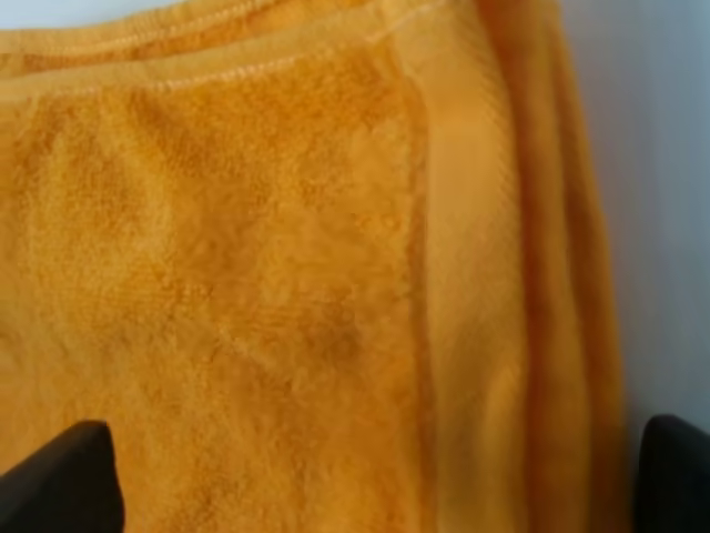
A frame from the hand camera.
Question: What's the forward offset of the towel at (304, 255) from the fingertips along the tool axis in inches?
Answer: 1.3 inches

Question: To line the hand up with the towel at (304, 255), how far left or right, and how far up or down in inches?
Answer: left: 0.5 inches and up: 0.8 inches

